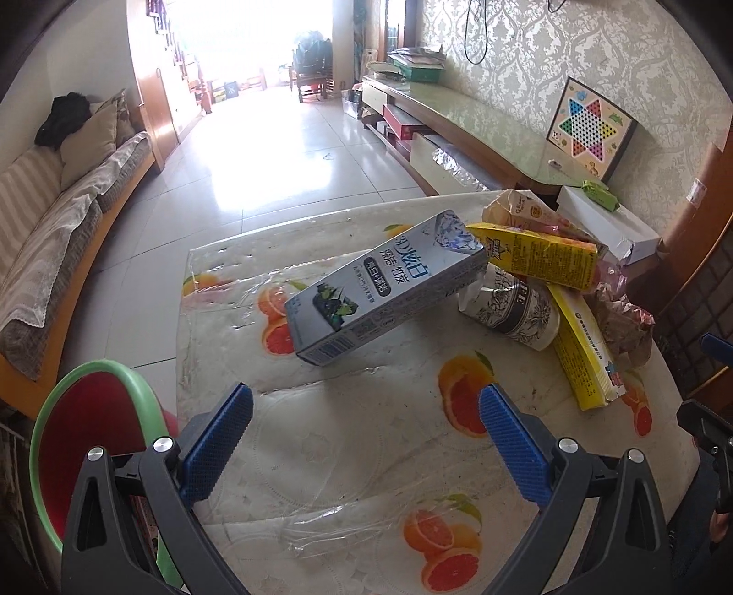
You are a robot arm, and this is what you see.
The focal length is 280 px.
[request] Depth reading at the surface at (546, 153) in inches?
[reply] 25.6 inches.
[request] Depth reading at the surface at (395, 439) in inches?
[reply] 7.2 inches.
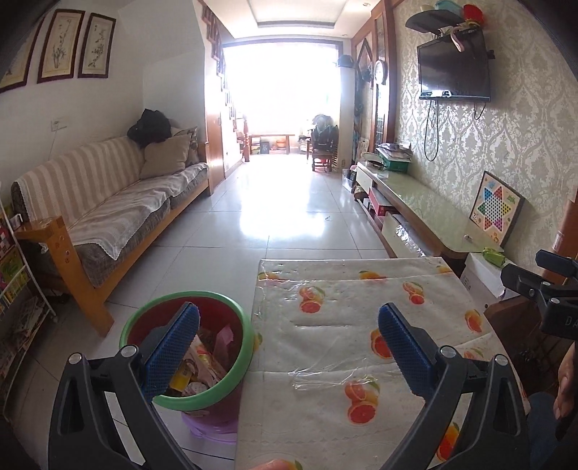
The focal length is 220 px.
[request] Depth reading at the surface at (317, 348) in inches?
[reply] 13.4 inches.
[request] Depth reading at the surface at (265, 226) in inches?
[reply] 65.5 inches.
